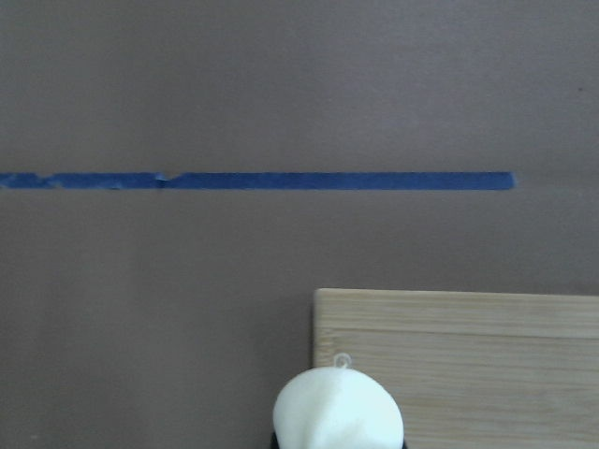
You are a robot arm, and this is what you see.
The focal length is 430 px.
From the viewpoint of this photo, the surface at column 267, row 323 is 9.3 in away.
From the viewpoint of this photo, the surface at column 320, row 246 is 9.5 in away.
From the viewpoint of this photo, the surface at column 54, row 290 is 9.9 in away.
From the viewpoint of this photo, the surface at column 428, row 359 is 8.2 in away.
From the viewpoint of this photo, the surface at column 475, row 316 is 8.3 in away.
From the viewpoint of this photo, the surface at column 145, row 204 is 10.0 in away.
